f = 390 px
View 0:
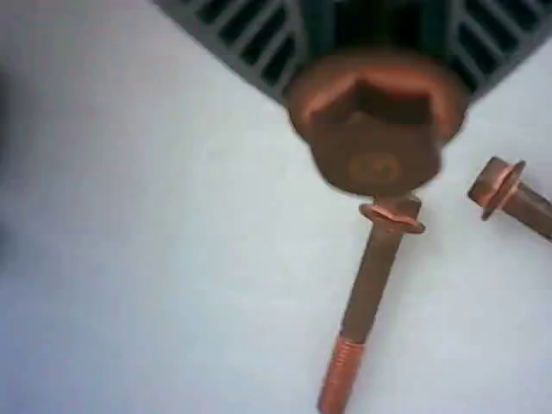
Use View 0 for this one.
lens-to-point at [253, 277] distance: 261 mm
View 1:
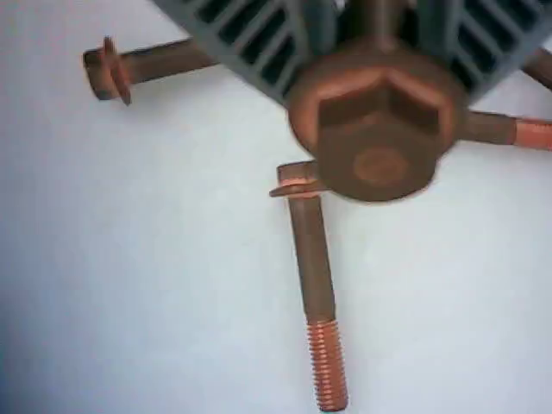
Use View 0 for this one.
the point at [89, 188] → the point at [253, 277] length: 120 mm
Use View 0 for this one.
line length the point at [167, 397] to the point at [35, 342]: 86 mm
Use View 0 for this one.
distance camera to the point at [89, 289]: 244 mm
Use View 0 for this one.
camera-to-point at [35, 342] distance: 235 mm
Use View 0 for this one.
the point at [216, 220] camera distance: 262 mm
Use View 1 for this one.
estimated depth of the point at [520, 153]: 249 mm
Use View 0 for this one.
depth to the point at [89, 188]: 251 mm
